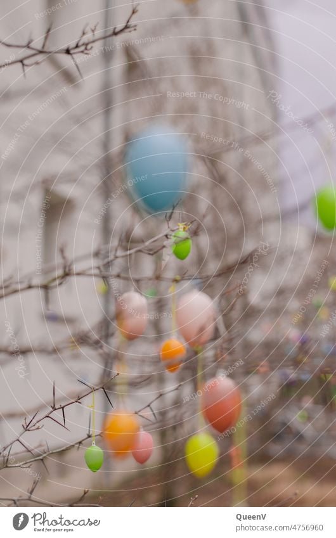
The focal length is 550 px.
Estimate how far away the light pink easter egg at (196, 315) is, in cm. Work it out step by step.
Edges: (195, 290), (195, 347)
Actual size ≈ 8.6 cm
Apparent size = 347 − 290 = 57 px
Distance from the camera = focal length × actual size ÷ apparent size = 550 × 8.6 ÷ 57 = 83.0 cm
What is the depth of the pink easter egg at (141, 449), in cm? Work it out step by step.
Edges: (148, 432), (138, 463)
Actual size ≈ 4.9 cm
Apparent size = √((148 − 138)² + (463 − 432)²) = 33 px
Distance from the camera = focal length × actual size ÷ apparent size = 550 × 4.9 ÷ 33 = 81.7 cm
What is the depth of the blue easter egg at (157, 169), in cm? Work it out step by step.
Edges: (157, 126), (157, 213)
Actual size ≈ 12.9 cm
Apparent size = 213 − 126 = 87 px
Distance from the camera = focal length × actual size ÷ apparent size = 550 × 12.9 ÷ 87 = 81.6 cm
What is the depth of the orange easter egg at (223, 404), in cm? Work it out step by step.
Edges: (221, 376), (221, 433)
Actual size ≈ 8.5 cm
Apparent size = 433 − 376 = 57 px
Distance from the camera = focal length × actual size ÷ apparent size = 550 × 8.5 ÷ 57 = 82.0 cm
